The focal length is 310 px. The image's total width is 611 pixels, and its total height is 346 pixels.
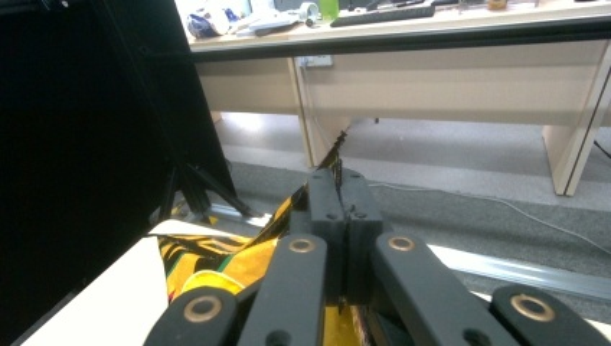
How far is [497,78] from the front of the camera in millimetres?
1155

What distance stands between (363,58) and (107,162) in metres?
1.124

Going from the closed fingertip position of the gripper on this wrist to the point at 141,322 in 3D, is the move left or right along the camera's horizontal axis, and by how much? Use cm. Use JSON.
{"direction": "left", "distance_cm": 22.3}

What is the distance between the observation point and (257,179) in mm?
1784

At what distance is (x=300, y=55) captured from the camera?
937 millimetres

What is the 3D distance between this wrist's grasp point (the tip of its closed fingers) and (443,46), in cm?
79.7

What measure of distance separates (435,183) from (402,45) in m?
0.880

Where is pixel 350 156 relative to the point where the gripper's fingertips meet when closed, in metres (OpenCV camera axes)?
(0.255, -0.105, 1.707)

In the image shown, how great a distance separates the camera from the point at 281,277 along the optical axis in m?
0.061

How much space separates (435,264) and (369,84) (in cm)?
140.3

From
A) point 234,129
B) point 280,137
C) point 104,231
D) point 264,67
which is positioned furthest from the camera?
point 234,129

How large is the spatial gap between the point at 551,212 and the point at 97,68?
1.838 metres

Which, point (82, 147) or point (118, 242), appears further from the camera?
point (118, 242)

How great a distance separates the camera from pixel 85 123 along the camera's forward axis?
1142 millimetres

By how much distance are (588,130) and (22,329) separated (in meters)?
2.115

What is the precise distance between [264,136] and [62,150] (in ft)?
4.165

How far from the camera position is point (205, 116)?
1250 mm

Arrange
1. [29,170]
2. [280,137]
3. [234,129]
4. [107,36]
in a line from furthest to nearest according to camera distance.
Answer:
[234,129] → [280,137] → [107,36] → [29,170]

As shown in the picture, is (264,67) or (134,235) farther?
(264,67)

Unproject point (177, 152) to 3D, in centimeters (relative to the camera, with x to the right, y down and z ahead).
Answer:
(-56.6, -9.5, 139.1)

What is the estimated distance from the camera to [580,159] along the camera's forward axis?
3.909ft

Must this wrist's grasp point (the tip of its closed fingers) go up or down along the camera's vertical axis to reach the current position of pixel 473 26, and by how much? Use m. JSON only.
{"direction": "up", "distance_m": 0.350}

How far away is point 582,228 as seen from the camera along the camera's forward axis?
45.79 inches

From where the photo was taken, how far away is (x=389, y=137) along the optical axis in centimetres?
190.8

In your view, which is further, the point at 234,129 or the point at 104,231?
the point at 234,129

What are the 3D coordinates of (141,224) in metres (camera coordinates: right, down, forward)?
(-0.735, 0.228, 1.406)

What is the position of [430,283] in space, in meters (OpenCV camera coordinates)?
(0.023, 0.021, 0.058)
